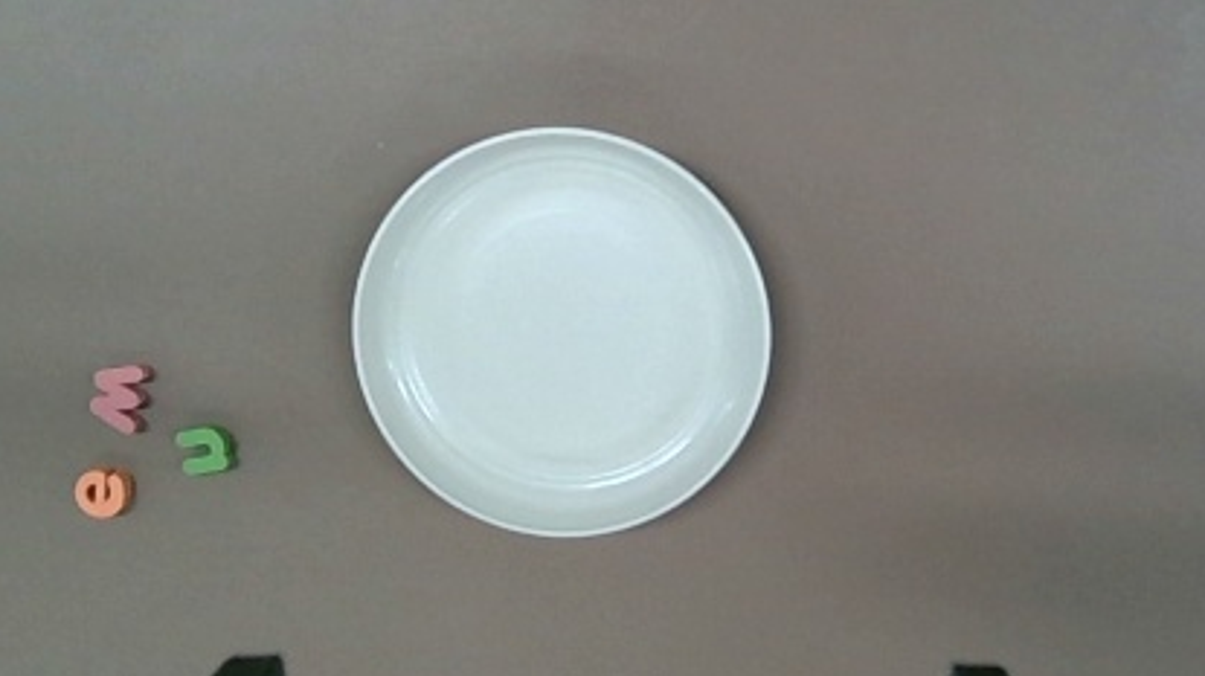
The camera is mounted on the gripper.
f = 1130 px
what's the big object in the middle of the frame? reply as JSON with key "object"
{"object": "plate"}
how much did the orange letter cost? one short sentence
Can't tell the price of the orange letter from a photo.
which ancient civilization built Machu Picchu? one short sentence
Machu Picchu was built by the Inca in the 15th century.
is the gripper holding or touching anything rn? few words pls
Nothing, as far as visible
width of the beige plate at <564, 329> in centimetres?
20 centimeters
